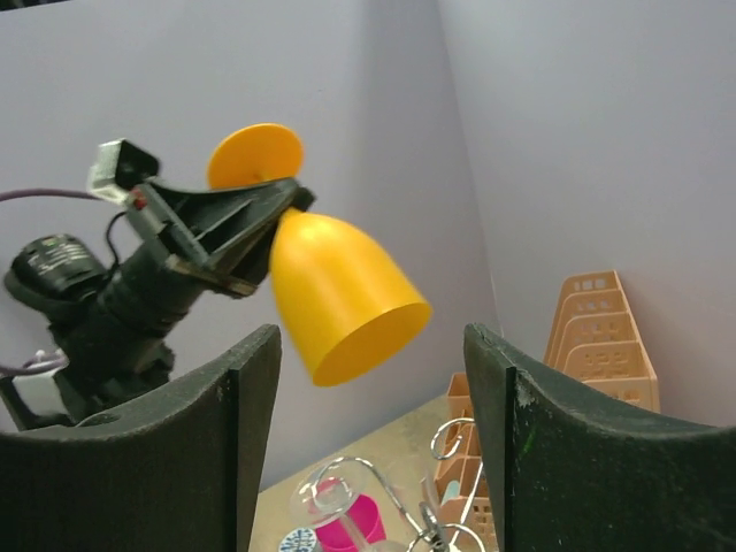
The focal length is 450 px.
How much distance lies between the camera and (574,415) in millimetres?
72

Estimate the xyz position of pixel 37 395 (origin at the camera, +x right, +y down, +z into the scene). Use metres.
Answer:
(-0.350, 0.117, 0.461)

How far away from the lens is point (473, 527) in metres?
0.641

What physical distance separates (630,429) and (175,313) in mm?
326

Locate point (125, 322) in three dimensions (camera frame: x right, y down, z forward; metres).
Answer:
(-0.181, 0.029, 0.324)

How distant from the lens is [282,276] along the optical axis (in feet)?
0.885

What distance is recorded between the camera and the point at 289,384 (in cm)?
92.3

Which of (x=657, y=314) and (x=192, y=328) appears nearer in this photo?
(x=657, y=314)

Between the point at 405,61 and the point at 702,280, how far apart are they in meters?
0.662

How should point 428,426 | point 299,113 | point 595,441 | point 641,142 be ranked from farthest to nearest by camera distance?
point 428,426
point 299,113
point 641,142
point 595,441

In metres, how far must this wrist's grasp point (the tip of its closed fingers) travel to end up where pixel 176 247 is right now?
0.216

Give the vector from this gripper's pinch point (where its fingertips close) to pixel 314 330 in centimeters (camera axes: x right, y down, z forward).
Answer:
(-3.2, 1.1, 9.7)

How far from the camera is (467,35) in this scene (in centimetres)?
87.3

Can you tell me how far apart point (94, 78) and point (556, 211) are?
820mm

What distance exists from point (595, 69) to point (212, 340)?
0.792 metres

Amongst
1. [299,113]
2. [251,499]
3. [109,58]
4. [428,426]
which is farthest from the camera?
[428,426]

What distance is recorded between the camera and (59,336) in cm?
34.2

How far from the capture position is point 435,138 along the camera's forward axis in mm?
967

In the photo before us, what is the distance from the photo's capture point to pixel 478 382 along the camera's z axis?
0.128 m

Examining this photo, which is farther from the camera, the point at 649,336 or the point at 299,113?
the point at 299,113

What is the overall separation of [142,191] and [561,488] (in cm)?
33.8

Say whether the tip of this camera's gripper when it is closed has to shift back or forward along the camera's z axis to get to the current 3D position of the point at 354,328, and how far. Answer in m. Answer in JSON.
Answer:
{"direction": "forward", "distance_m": 0.085}

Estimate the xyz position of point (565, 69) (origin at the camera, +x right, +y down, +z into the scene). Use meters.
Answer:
(0.300, -0.336, 0.708)

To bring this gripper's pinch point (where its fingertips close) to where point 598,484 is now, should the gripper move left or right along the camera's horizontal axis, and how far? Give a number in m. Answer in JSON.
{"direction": "right", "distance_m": 0.031}

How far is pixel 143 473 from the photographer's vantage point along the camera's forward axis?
62 millimetres

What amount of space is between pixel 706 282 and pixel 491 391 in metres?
0.682
